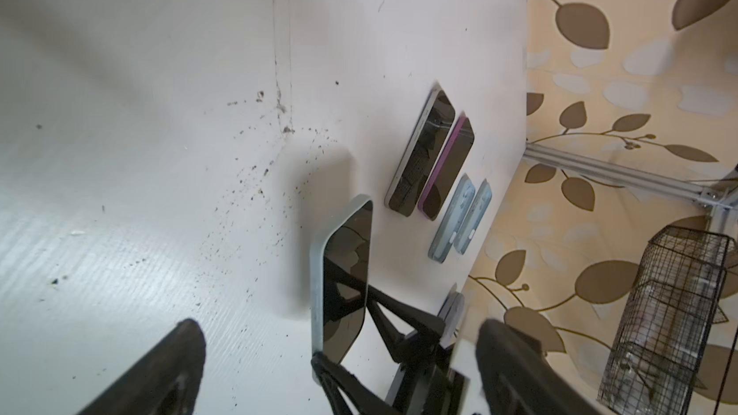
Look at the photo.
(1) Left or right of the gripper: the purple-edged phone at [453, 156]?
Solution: My answer: right.
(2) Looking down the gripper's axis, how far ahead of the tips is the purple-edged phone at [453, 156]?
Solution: 33.7 cm in the pointing direction.
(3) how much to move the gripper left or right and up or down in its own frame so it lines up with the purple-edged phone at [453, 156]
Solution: Shift 17.1 cm right and 9.3 cm down.
